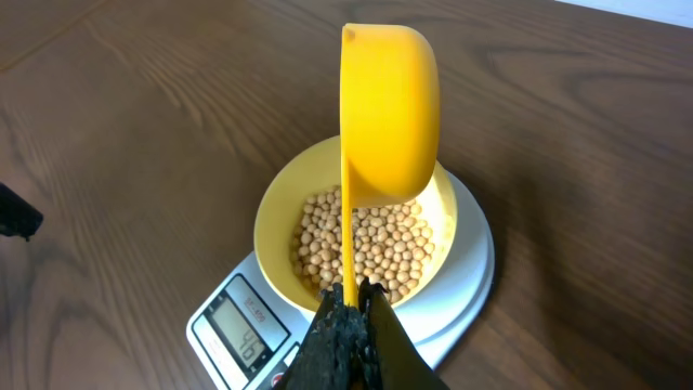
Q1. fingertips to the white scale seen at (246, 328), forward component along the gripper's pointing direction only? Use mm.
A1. 114 mm

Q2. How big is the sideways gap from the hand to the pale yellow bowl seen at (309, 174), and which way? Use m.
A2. left: 0.024 m

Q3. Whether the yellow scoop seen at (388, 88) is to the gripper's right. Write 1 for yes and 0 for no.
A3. 1

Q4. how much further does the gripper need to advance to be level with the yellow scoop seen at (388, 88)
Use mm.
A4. 34 mm

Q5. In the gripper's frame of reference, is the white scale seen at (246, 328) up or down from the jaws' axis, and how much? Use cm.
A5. down: 12.0 cm

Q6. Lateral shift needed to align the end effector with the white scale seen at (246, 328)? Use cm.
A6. left: 6.9 cm

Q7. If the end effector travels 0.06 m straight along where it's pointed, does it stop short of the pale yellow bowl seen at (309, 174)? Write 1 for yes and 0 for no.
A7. 1

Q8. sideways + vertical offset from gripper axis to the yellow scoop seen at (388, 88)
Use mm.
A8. right: 13 mm and up: 56 mm

